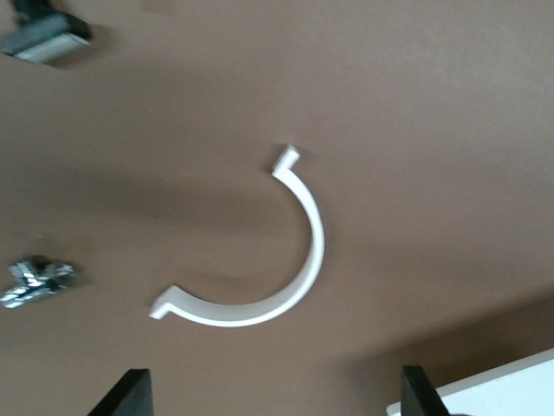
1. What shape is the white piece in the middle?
It's a curved arc, roughly a C shape, with a short angled tab at each end.
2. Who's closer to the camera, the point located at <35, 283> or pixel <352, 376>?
Comparing how far the point located at <35, 283> and pixel <352, 376> are from the camera, the nearer is the point located at <35, 283>.
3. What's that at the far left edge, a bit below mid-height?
It's a small shiny silver metallic object, but I can't tell exactly what it's for.
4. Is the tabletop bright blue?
No, the surface is brown.
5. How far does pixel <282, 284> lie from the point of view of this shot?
Pixel <282, 284> has a depth from the camera of 38.8 centimeters.
